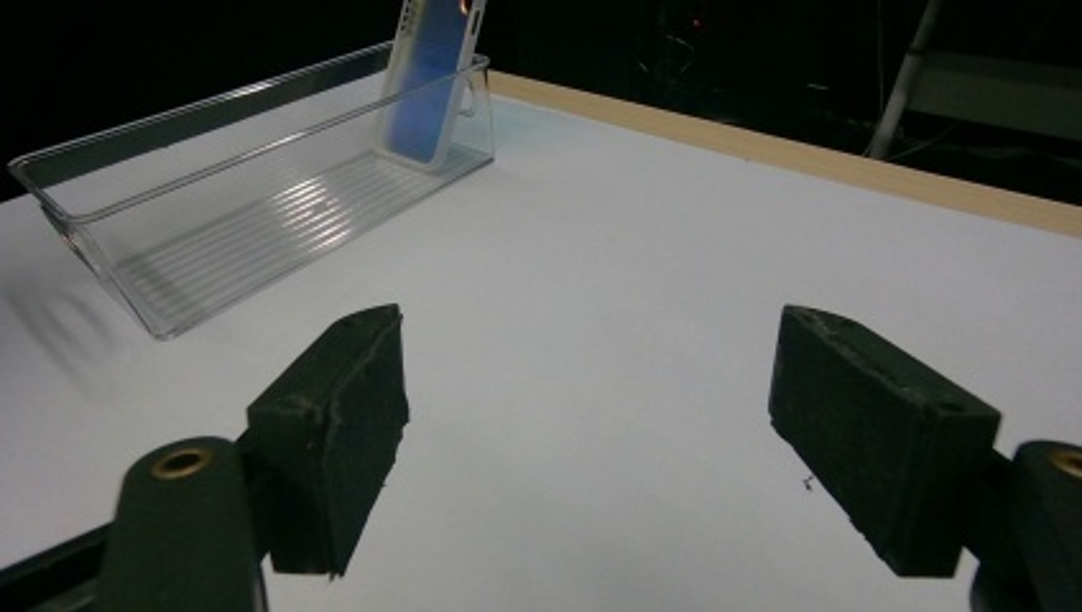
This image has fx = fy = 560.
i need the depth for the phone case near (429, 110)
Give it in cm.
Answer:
38 centimetres.
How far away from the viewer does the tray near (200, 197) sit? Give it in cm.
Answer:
29 centimetres.
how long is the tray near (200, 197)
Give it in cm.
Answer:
26 centimetres.
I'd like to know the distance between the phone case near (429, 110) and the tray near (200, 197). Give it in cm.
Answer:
16 centimetres.
